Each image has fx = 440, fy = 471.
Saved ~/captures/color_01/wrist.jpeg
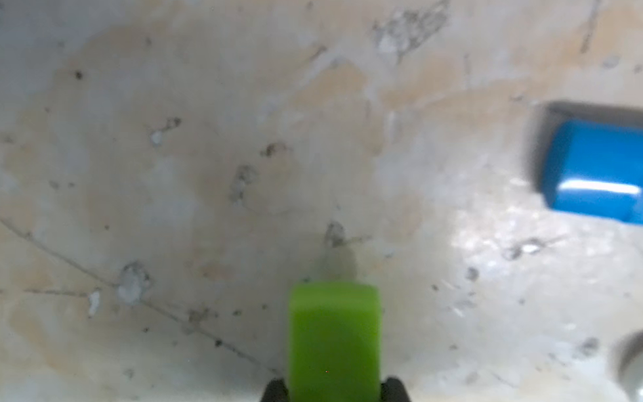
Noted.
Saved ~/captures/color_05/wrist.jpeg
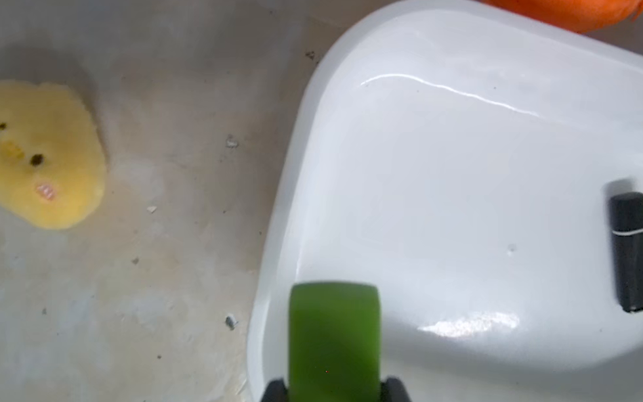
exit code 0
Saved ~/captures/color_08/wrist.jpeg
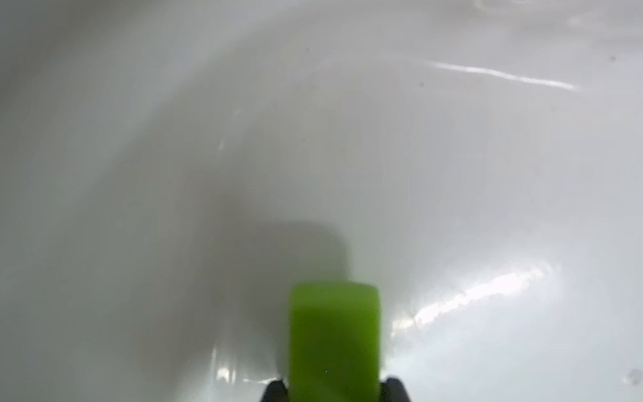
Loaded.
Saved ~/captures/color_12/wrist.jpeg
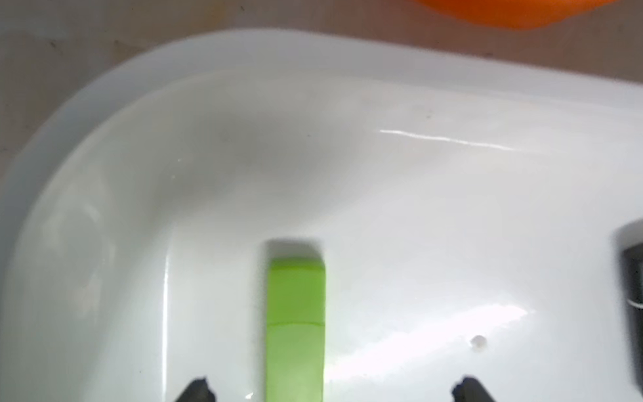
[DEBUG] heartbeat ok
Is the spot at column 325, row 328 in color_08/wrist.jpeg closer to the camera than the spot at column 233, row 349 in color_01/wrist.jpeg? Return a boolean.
True

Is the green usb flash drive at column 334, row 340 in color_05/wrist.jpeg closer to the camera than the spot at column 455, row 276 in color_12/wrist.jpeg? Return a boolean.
True

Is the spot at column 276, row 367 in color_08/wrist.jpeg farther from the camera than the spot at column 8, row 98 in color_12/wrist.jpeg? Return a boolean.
False

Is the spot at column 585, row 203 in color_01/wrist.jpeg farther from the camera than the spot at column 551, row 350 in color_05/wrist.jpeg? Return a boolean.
False

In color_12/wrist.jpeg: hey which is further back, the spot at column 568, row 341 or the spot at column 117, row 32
The spot at column 568, row 341.

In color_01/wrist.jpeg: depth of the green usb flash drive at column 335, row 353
3.2 in.

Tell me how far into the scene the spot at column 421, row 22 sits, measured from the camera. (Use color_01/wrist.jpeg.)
3.1 in.

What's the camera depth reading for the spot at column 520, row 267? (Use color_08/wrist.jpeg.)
3.9 in.

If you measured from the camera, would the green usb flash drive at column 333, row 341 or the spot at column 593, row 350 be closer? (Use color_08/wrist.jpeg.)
The green usb flash drive at column 333, row 341.

